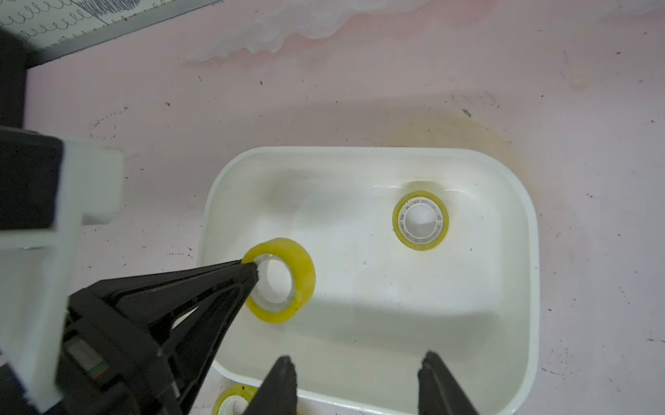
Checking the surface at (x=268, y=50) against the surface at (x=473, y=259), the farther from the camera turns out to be the surface at (x=268, y=50).
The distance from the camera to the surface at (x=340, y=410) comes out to 294 millimetres.
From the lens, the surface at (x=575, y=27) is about 265 millimetres away.
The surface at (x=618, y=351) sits 234 millimetres from the camera.
